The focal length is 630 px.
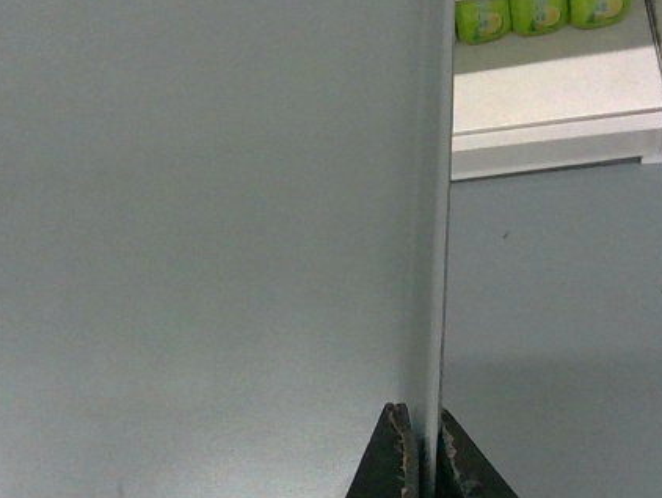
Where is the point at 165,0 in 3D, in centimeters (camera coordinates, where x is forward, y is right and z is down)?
(18.0, -4.6, -6.9)

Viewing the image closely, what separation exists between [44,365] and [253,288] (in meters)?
0.05

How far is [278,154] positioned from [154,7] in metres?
0.07

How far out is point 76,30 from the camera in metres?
0.19

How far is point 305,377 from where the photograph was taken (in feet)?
0.37

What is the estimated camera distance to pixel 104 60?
0.581 ft

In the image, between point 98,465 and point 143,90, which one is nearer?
point 98,465

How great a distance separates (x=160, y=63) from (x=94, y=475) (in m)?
0.10

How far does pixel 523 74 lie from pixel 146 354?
1.03 meters

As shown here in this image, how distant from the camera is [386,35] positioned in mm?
147

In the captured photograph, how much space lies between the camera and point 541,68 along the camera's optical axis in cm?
103.4

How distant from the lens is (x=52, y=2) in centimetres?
19.8

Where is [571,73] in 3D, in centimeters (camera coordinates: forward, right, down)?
(100.9, 38.6, -28.1)

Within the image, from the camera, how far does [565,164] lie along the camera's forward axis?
1.07 meters

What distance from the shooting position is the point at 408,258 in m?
0.12

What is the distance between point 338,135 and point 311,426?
63 mm

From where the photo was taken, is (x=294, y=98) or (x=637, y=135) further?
(x=637, y=135)

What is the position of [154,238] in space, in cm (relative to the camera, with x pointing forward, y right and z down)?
(14.1, -3.9, -0.2)

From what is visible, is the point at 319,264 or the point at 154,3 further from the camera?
the point at 154,3

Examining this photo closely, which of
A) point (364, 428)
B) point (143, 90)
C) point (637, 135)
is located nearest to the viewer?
point (364, 428)

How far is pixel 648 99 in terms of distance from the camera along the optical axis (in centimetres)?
94.4

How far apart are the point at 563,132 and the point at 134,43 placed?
93.3cm

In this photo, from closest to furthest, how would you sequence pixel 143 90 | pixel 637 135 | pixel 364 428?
pixel 364 428 < pixel 143 90 < pixel 637 135
